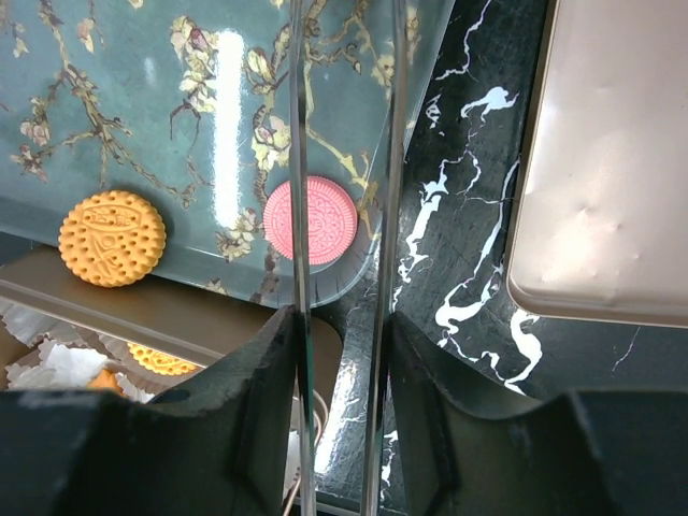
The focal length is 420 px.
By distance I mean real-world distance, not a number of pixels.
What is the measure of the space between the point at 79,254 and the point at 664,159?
269 millimetres

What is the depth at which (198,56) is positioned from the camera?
7.05 inches

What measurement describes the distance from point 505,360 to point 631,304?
0.070 metres

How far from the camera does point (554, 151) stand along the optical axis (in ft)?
0.600

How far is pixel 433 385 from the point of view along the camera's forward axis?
0.268ft

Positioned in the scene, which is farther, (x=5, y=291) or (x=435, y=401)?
(x=5, y=291)

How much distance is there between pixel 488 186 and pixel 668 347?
13.6 centimetres

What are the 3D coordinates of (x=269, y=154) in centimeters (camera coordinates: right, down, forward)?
(-3.7, -5.0, 19.6)

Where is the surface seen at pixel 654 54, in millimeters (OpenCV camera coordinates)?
(120, -82, 163)

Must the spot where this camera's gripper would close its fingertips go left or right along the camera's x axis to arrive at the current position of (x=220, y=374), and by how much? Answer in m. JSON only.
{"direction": "left", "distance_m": 0.025}

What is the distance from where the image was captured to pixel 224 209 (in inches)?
8.33

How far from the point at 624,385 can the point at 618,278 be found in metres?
0.073

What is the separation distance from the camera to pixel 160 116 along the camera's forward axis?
19.3cm

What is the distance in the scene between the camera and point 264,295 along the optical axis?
0.217 meters

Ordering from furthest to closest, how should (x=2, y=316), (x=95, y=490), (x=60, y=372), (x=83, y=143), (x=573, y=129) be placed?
(x=60, y=372) > (x=2, y=316) > (x=83, y=143) > (x=573, y=129) > (x=95, y=490)

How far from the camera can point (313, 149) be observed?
192 mm

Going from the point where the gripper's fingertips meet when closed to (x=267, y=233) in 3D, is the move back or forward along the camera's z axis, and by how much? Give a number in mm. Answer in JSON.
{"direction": "forward", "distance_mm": 66}

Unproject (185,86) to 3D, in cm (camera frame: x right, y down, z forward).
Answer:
(-7.2, -7.8, 18.5)

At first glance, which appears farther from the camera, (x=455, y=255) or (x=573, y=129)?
(x=455, y=255)

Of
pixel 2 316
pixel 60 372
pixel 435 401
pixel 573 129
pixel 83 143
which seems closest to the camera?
pixel 435 401

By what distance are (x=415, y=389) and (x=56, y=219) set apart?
0.726ft

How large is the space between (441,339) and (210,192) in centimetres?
14.7

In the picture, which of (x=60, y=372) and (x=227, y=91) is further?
(x=60, y=372)

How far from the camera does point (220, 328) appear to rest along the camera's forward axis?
208mm

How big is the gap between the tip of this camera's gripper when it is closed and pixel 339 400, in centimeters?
13.8

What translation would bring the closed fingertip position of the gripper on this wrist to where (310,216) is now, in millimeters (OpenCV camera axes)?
(-16, -41, 52)

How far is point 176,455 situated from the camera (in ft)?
0.163
